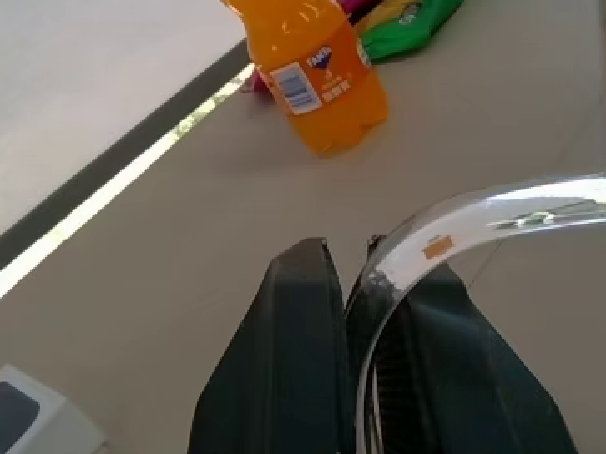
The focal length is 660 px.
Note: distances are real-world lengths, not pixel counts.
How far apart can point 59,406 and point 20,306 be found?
0.232m

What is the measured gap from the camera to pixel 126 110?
0.714m

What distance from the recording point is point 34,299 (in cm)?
47.3

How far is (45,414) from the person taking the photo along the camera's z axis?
0.884ft

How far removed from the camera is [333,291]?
0.253ft

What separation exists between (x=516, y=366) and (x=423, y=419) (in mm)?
13

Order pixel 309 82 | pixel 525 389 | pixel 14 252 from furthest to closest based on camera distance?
pixel 14 252, pixel 309 82, pixel 525 389

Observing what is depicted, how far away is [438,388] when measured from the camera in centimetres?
6.7

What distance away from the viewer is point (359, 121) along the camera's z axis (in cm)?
39.5

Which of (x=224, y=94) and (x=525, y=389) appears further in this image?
(x=224, y=94)

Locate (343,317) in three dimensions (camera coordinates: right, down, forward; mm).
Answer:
(4, 10, 75)

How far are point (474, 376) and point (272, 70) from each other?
327 millimetres

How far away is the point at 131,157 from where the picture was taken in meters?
0.707

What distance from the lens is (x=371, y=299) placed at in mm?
80

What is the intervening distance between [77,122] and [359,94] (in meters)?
0.406

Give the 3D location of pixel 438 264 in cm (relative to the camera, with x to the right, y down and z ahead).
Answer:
(1.7, 0.5, 8.3)

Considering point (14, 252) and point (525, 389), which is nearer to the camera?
point (525, 389)

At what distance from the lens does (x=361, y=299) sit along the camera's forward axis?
0.266 ft

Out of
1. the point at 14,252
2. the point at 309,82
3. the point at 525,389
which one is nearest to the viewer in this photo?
the point at 525,389

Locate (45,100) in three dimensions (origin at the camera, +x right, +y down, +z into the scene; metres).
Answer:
(-0.265, -0.130, 0.668)

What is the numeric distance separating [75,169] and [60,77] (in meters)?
0.097
